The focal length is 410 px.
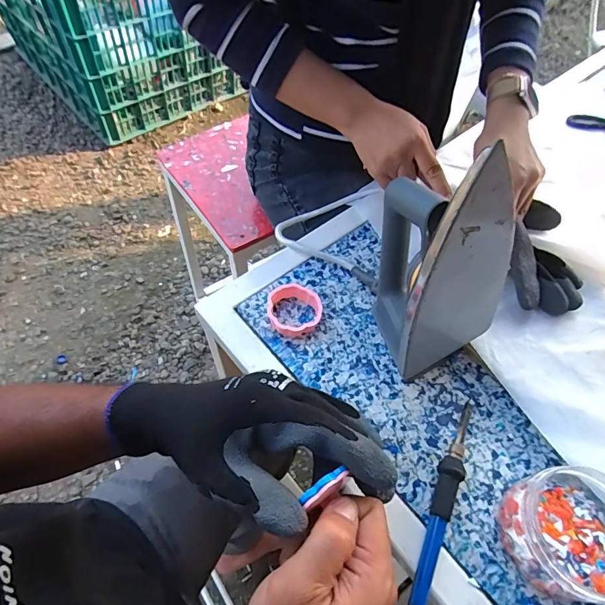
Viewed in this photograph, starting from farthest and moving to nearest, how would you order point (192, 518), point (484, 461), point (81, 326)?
point (81, 326), point (192, 518), point (484, 461)

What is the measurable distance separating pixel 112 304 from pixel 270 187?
0.998 metres

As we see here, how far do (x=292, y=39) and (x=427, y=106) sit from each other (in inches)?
7.27

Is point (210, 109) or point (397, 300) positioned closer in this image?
point (397, 300)

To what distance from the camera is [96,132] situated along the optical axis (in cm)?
186.4

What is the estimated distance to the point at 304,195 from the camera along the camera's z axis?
22.75 inches

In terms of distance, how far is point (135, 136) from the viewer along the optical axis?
1900 mm

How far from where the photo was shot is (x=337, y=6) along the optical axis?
0.455 metres

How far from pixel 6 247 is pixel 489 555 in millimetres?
1772

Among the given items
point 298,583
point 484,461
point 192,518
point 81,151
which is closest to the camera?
point 298,583

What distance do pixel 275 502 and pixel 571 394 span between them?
12.71 inches

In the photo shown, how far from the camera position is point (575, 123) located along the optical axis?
0.641 metres

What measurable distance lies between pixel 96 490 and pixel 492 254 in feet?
1.878

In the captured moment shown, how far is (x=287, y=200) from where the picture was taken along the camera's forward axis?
589 mm

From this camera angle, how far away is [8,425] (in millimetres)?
306

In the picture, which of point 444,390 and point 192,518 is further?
point 192,518

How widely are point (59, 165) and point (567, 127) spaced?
6.238 feet

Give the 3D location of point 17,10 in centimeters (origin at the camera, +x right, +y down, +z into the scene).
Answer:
(-132.4, -135.3, 190.5)

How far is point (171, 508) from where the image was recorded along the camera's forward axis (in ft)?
1.735

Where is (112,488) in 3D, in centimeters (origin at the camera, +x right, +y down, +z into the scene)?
(-25.9, 25.4, 54.9)

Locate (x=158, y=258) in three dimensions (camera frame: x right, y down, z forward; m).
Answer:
(-0.524, -0.158, 1.480)

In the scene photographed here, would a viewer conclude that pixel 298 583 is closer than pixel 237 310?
Yes

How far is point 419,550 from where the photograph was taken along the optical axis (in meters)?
0.330
